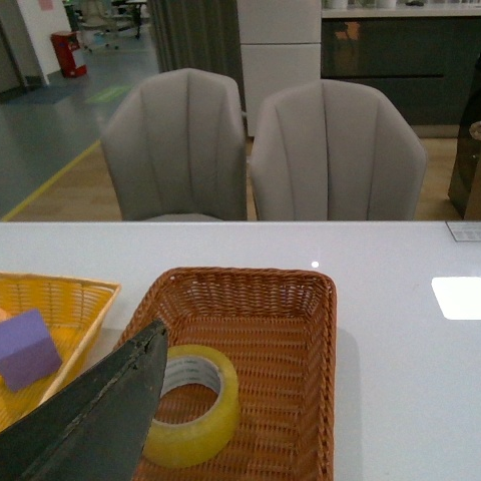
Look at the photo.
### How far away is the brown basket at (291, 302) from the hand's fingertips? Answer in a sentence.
The Euclidean distance from the gripper fingertips to the brown basket at (291, 302) is 44.9 centimetres.

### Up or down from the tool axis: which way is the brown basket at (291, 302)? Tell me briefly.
Shift down.

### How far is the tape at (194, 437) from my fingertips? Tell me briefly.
Distance from the fingertips to the tape at (194, 437): 32.3 centimetres.

